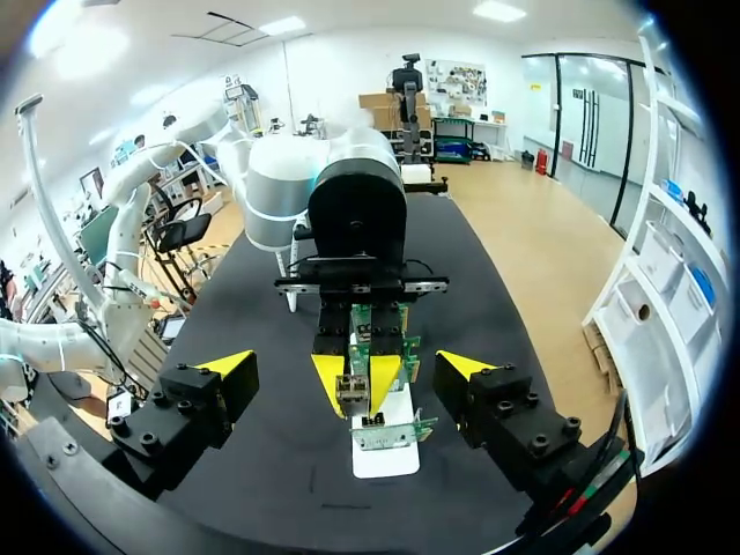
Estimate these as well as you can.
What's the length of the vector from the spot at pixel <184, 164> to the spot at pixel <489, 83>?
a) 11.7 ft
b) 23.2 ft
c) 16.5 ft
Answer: c
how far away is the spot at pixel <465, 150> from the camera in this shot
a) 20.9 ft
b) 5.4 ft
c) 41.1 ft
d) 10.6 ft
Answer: d
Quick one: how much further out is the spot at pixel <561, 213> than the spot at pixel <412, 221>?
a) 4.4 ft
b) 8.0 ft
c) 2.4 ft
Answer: a
